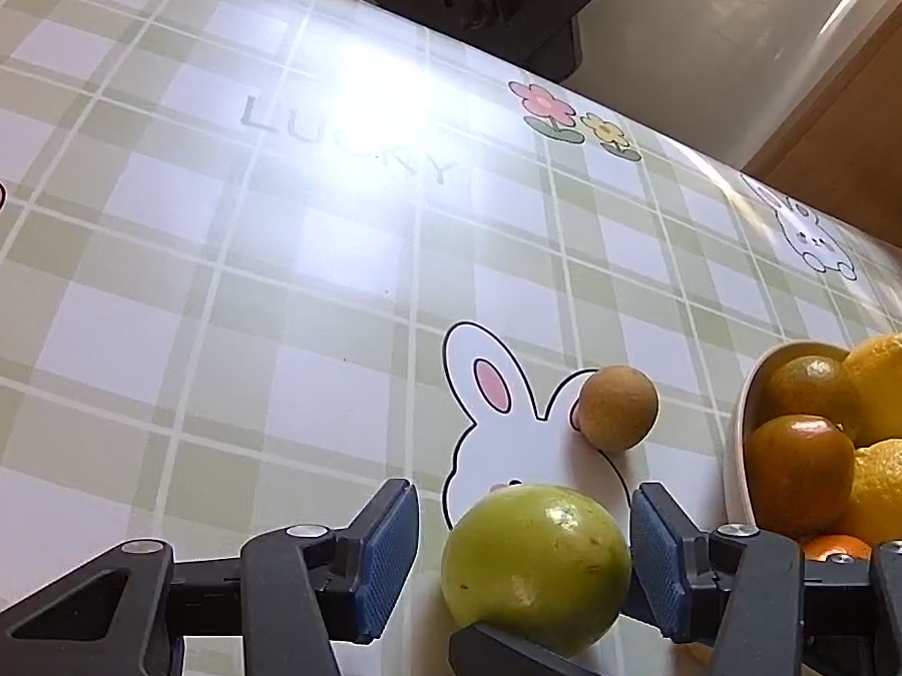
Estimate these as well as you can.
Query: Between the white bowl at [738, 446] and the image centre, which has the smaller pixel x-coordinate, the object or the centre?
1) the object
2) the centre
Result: 2
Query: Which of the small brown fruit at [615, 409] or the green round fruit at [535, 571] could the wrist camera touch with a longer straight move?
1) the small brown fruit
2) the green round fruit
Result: 1
